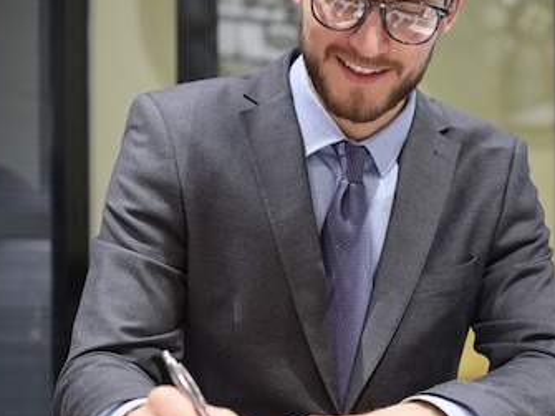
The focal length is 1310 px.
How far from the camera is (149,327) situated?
178cm

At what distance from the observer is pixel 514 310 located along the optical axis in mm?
1963

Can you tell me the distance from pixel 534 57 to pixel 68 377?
2888 mm

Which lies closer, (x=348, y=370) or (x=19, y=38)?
(x=348, y=370)

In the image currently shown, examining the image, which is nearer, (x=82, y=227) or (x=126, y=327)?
(x=126, y=327)

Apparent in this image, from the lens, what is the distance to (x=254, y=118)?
2011mm

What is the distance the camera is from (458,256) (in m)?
2.00

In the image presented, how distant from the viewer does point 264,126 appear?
2.00 meters

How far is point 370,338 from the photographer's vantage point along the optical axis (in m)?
1.91

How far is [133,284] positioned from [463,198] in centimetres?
56

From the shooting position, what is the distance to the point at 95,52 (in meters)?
3.61

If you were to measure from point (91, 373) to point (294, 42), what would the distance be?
2344 mm

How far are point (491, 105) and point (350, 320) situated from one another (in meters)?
2.35

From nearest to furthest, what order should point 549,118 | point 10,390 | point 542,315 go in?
point 542,315 < point 10,390 < point 549,118

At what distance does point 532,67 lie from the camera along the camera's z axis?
423 centimetres

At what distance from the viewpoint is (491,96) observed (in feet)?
13.7

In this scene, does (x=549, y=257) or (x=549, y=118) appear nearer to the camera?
(x=549, y=257)

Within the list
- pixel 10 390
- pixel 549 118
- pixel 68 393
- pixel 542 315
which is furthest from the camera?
pixel 549 118

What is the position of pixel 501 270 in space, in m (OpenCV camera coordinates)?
(0.35, 0.10, 2.02)

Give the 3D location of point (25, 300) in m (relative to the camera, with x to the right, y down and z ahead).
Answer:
(-0.68, 0.25, 3.58)

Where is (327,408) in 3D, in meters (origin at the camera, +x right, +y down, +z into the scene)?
(0.07, 0.30, 1.93)

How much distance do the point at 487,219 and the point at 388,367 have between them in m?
0.29

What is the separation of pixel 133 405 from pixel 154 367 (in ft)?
0.97
